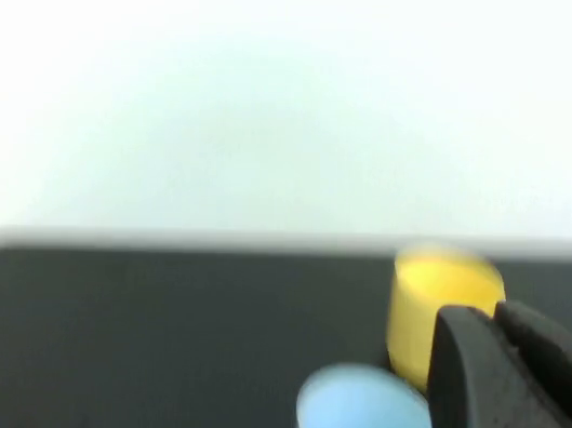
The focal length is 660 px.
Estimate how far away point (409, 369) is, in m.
0.503
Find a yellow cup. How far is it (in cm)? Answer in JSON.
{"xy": [434, 278], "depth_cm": 51.1}
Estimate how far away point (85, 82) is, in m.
0.582
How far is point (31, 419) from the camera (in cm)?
44.6
